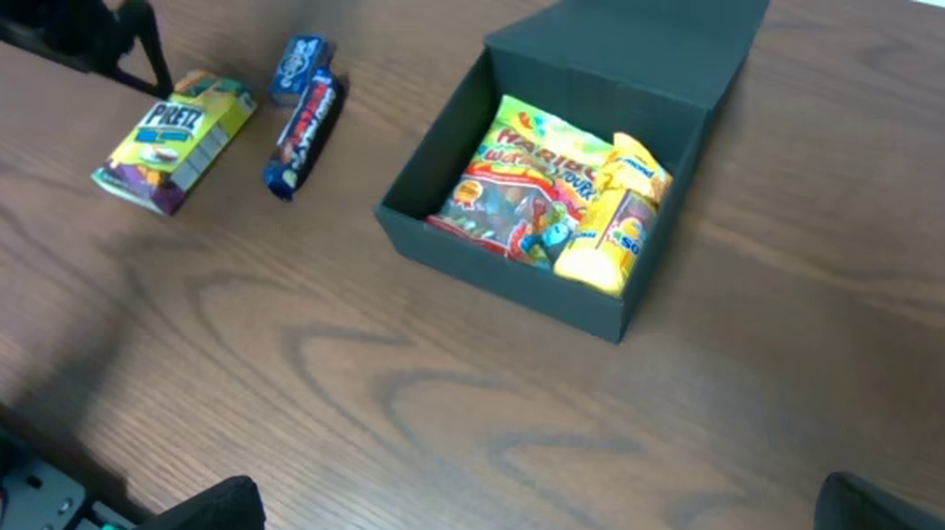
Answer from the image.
Operator: Verify: width of the yellow packet located at (595, 261) > 4.2 in? Yes or no?
Robot: No.
